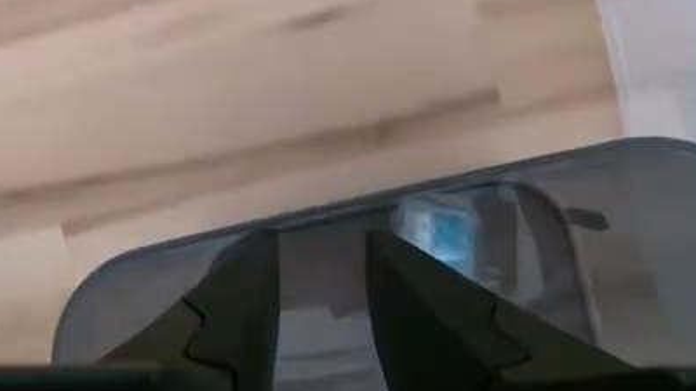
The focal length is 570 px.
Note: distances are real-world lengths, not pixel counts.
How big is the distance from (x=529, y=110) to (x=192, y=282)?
0.122 meters

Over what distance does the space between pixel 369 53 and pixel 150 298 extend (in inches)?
4.30

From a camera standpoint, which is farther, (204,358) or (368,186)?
(368,186)

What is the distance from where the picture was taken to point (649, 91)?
18.1cm

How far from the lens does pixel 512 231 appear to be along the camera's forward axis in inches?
7.30

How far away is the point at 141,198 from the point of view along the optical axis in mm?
185

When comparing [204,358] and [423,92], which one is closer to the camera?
[204,358]

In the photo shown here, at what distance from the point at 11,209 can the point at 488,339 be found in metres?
0.180

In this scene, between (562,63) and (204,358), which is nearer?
(204,358)

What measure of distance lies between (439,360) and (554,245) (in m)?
0.124

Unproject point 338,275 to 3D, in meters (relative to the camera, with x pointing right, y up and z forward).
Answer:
(-0.004, -0.026, 0.187)

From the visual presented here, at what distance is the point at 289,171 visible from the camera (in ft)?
0.606

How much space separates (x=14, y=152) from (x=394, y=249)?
0.154m

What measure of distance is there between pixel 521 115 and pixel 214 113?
0.320 feet

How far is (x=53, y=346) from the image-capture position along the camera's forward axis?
190 millimetres

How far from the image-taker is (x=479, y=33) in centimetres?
18.0

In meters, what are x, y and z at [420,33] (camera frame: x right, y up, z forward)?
(0.022, 0.051, 0.180)

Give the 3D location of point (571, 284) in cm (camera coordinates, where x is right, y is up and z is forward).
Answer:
(6.8, -2.7, 18.7)

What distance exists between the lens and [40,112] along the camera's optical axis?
182 mm

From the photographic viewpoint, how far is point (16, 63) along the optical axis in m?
0.181

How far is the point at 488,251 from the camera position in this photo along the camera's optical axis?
0.186 m
